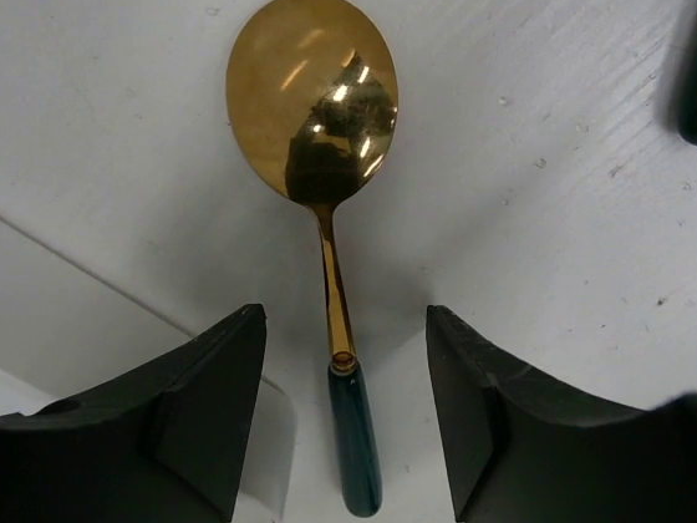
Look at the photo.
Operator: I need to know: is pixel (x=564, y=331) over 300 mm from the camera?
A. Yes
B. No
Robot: B. No
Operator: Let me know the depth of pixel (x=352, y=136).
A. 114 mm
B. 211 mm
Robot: A. 114 mm
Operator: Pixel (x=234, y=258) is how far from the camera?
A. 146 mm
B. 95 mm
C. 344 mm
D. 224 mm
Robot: A. 146 mm
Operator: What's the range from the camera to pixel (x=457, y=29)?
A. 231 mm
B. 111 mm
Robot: B. 111 mm
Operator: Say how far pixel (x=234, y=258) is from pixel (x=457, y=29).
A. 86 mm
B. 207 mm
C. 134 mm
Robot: A. 86 mm
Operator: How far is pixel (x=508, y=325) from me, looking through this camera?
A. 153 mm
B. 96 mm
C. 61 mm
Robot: A. 153 mm
